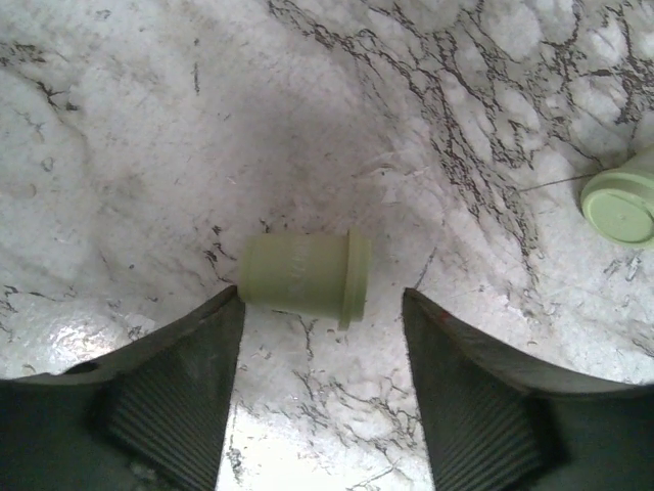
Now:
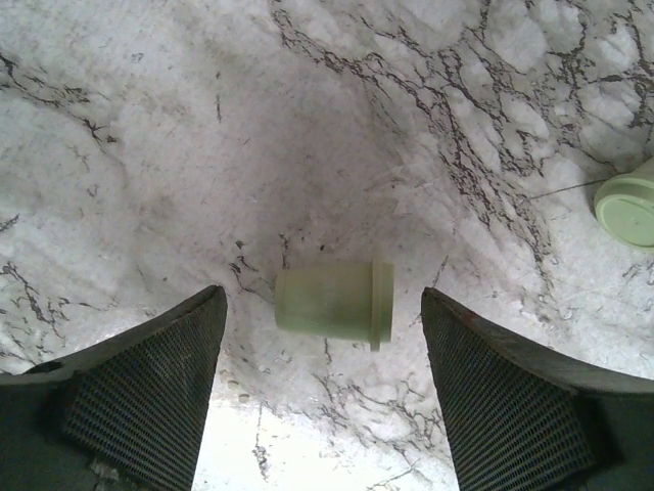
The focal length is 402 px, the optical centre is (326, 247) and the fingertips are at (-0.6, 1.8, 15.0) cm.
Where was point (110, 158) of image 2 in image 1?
[70, 128]
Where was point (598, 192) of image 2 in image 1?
[586, 187]
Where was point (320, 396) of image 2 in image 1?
[300, 394]
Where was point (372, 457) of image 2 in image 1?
[353, 457]
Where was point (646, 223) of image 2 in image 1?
[632, 219]
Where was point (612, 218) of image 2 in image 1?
[599, 213]
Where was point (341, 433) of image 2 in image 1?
[322, 432]
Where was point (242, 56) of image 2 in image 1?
[224, 23]
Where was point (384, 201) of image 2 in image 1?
[373, 188]
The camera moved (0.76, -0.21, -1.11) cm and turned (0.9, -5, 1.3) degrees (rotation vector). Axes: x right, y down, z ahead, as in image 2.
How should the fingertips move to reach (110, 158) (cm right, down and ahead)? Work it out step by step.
Match in image 1: (70, 128)
Lens distortion: small
Corrected for the turn = (70, 128) rotated by (-0.9, 5, -1.3) degrees = (115, 146)
Shift in y = 146 - 158 = -12 px
Pixels from centre = 146 - 247 = -101 px
Depth = (focal length × move down - pixels from centre × move ahead) / shift = (402 × (-0.21) - (-101) × (-1.11)) / (-12) = (-84.42 - 112.11) / (-12) = -196.53 / (-12) = 16.4 cm
Right of the camera = (x - centre x) × depth / focal length = (110 - 326) × 16.4 / 402 = -8.8 cm
Down from the camera = (y - centre y) × depth / focal length = (158 - 247) × 16.4 / 402 = -3.6 cm
Offset = (right, down, depth) - fingertips = (-8.8, -3.6, 16.4) - (-0.6, 1.8, 15.0) = (-8.2, -5.4, 1.4) cm
Between the fingers? no
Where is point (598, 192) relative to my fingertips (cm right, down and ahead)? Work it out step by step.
Match in image 1: (586, 187)
Lens distortion: small
Corrected for the turn = (586, 187) rotated by (-0.9, 5, -1.3) degrees = (637, 183)
Shift in x = 637 - 598 = 39 px
Pixels from centre = 637 - 326 = 311 px
Depth = (focal length × move right - pixels from centre × move ahead) / shift = (402 × 0.76 - 311 × (-1.11)) / 39 = (305.52 - (-345.21)) / 39 = 650.73 / 39 = 16.7 cm
Right of the camera ≈ 11.5 cm
Down from the camera ≈ -2.3 cm
Offset = (right, down, depth) - fingertips = (11.5, -2.3, 16.7) - (-0.6, 1.8, 15.0) = (12.1, -4.1, 1.7) cm
Between the fingers? no
